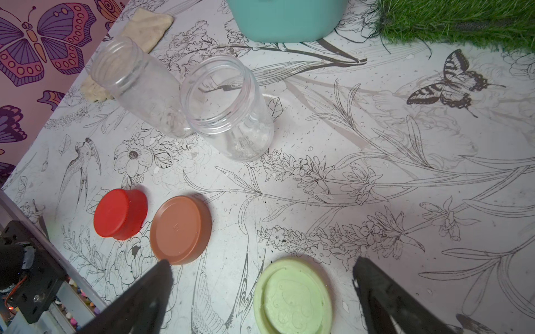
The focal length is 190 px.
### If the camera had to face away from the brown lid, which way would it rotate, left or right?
Right

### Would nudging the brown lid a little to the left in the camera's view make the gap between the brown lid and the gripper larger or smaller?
Larger

